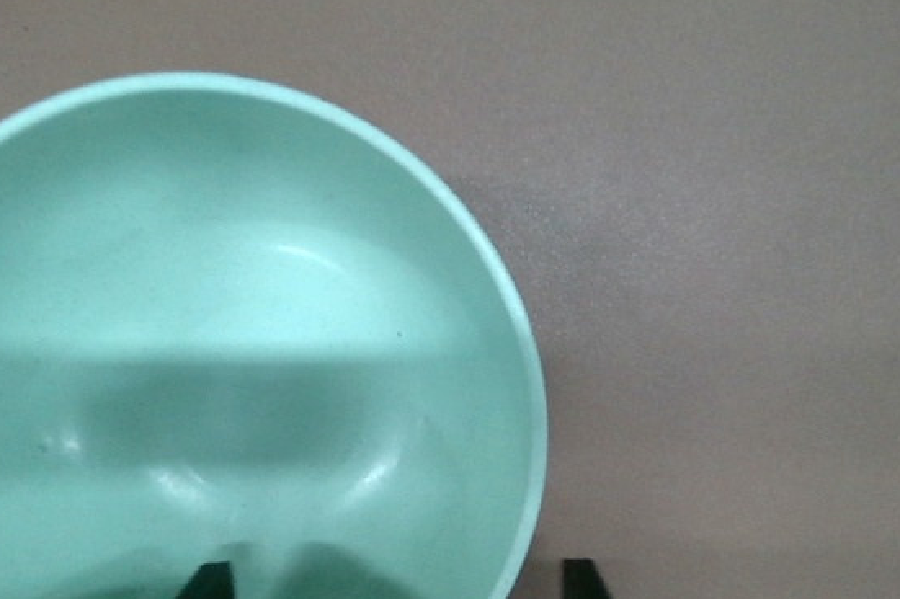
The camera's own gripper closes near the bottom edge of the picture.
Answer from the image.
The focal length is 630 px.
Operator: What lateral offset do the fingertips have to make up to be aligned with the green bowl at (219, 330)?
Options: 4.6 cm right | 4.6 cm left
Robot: 4.6 cm left
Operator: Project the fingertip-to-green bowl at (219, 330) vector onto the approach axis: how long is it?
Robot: 0.7 cm
